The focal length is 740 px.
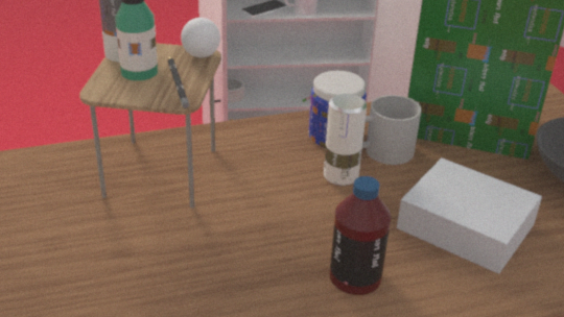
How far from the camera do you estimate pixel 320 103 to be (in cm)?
115.9

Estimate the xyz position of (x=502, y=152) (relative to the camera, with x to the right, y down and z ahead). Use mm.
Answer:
(349, -9, 1200)

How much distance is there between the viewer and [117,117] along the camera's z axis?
112.83 inches

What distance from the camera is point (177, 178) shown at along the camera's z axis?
1.123 m

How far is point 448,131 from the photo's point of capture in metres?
1.210

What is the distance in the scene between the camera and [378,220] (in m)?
0.882

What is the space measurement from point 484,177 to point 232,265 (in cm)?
37.7

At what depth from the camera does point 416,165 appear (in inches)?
46.17

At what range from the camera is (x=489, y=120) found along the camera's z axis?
1.177 meters

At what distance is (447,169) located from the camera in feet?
3.531

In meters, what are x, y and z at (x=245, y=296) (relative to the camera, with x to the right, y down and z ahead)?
(-0.045, 0.173, 0.927)

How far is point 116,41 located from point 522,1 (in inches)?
22.55

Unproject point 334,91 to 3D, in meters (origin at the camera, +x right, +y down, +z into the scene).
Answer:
(0.081, -0.103, 1.149)

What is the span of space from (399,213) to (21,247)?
0.515 m

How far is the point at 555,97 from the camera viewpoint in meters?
1.359
